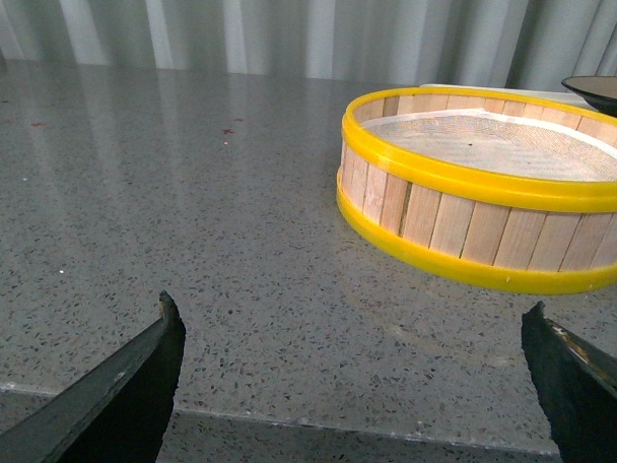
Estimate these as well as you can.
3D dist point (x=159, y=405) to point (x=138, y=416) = 0.9 centimeters
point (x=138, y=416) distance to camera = 7.7 centimeters
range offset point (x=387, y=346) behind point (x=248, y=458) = 2.6 centimeters
